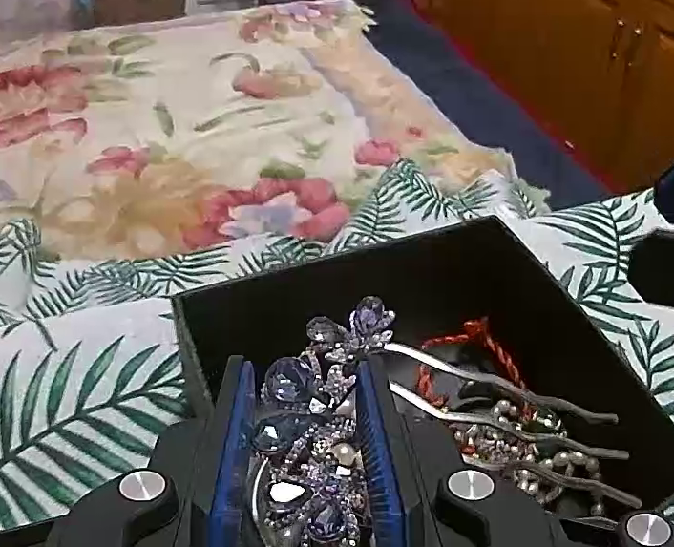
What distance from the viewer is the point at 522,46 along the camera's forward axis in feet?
5.167

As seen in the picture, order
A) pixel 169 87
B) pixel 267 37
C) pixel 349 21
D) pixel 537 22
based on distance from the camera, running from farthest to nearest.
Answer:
pixel 537 22
pixel 349 21
pixel 267 37
pixel 169 87

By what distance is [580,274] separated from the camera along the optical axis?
28.7cm

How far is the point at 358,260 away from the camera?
0.202 meters

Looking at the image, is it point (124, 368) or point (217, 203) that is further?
point (217, 203)

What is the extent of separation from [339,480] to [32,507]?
0.409 feet

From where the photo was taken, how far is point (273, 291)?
0.635 feet

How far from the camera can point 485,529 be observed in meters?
0.072

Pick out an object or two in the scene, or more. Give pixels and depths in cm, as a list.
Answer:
- blue crystal flower hairpin (307, 427): 12.9 cm
- black open box (555, 290): 20.0 cm
- floral blanket (115, 142): 82.6 cm

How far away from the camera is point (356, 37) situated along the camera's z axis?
1192 mm

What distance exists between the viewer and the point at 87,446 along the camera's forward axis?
0.643 ft

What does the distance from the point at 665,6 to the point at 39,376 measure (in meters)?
1.426

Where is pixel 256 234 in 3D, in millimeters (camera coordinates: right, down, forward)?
(-95, -46, 685)

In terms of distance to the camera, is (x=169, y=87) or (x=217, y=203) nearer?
(x=217, y=203)

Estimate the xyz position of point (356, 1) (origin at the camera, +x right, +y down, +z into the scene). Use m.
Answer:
(0.054, -0.664, 1.333)

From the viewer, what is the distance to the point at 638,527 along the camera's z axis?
0.070m

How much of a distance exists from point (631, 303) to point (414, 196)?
408 mm

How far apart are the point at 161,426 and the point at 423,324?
4.26 inches
